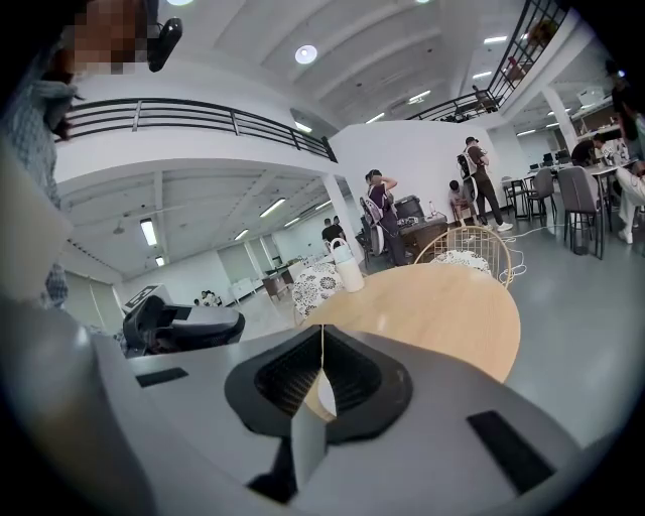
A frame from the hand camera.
The distance from the camera to the spot at pixel (229,200) is 3.03 m.
For the spot at pixel (232,127) versus the spot at pixel (406,191), closer to the camera is the spot at pixel (232,127).
In this photo, of the spot at pixel (433,273) and the spot at pixel (316,177), the more distant one is the spot at pixel (316,177).
From the lens, the spot at pixel (333,179) is about 3.57 m away.
From where the picture was taken, the spot at pixel (374,163) is about 3.36 m away.
